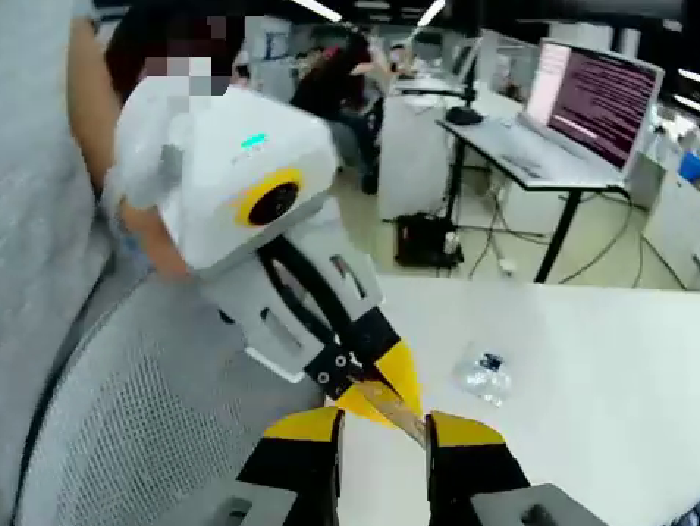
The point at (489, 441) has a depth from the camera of 78 millimeters.
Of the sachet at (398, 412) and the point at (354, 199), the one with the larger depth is the point at (354, 199).
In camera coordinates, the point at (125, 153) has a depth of 81 millimeters.
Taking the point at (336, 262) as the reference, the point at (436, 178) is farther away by 1488 millimeters.
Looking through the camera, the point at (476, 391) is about 258 millimeters away.
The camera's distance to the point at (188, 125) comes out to 89 millimeters.
